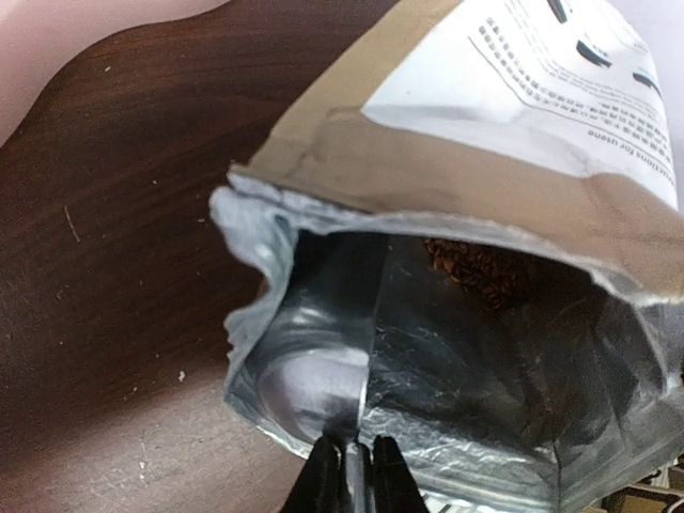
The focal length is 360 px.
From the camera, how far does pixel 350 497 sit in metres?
0.064

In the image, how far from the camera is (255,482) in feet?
0.541

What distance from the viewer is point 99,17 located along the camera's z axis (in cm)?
12.0

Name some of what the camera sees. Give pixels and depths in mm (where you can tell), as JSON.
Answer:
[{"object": "tan paper bag", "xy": [502, 171]}, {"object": "metal spoon", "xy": [310, 385], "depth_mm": 89}]

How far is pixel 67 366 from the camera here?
0.123m

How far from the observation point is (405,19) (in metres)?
0.086

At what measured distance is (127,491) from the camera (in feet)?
0.421

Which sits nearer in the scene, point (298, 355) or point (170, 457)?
point (298, 355)

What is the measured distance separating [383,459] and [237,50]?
0.215 metres

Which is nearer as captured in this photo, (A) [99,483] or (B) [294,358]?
(B) [294,358]

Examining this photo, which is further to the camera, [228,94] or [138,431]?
[228,94]

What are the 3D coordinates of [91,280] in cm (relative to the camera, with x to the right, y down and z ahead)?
(-11.7, 0.6, 13.3)

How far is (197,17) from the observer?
0.542 feet

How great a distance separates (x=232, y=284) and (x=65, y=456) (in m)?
0.122

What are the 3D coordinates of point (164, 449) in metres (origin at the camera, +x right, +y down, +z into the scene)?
(-0.090, 0.088, 0.142)

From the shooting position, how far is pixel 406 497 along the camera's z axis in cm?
6.2

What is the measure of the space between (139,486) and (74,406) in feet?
0.164

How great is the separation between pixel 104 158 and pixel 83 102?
35mm
